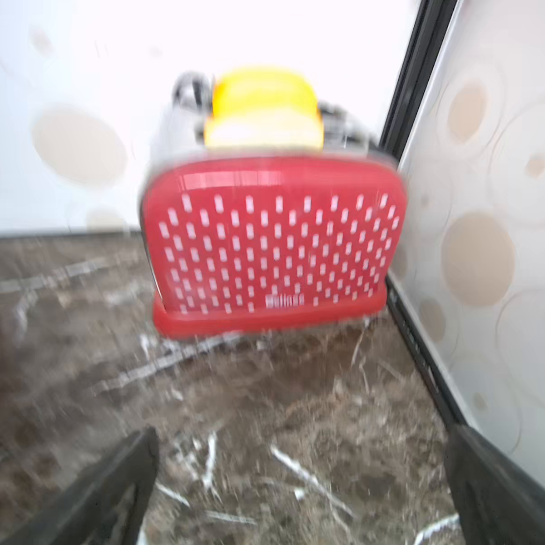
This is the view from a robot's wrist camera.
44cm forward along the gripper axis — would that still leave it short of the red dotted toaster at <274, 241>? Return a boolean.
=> False
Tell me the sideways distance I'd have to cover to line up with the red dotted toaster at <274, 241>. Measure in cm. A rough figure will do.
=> left 3
